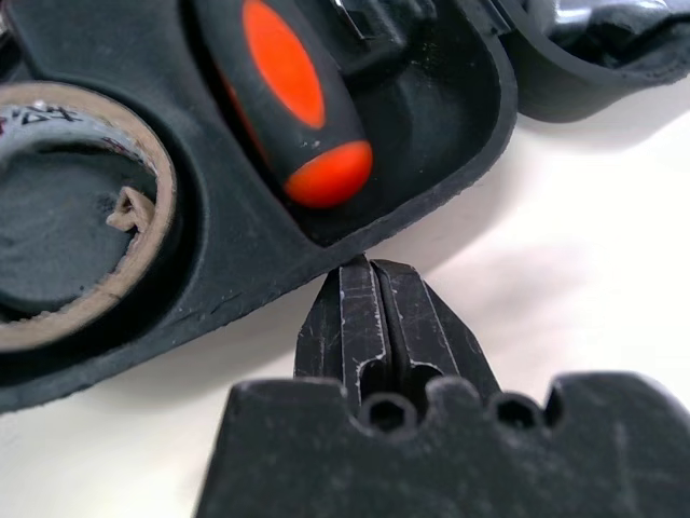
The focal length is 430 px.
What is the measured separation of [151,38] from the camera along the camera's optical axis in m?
0.101

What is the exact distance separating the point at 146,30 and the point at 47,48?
2.2cm

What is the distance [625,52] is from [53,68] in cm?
15.4

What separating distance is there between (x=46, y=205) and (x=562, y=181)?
0.455 feet

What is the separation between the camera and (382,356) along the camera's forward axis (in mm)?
67

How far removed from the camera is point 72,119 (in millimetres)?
95

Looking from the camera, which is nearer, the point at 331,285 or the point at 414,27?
the point at 331,285

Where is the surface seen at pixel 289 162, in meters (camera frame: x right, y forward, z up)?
(-0.012, 0.098, 0.022)

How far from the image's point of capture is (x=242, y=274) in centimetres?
8.9

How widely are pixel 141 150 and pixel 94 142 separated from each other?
0.053 ft

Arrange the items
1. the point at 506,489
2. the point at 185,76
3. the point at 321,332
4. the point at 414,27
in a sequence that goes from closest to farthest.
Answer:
the point at 506,489 → the point at 321,332 → the point at 185,76 → the point at 414,27

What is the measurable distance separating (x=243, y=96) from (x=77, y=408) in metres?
0.084

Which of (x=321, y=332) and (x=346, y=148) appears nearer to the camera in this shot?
(x=321, y=332)

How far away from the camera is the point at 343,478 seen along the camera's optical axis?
4.3cm

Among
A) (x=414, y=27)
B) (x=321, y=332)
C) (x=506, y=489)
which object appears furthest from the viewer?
(x=414, y=27)

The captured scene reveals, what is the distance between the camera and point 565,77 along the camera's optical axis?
4.54 inches

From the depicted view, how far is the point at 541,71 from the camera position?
0.116 m

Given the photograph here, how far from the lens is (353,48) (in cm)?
11.9

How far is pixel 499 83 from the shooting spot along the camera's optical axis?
0.109 metres

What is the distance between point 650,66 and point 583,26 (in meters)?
0.021

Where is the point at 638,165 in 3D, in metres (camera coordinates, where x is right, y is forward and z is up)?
(0.093, 0.131, 0.028)

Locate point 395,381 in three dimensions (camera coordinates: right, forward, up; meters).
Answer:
(0.009, 0.069, -0.020)

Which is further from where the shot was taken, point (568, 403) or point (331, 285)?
point (331, 285)
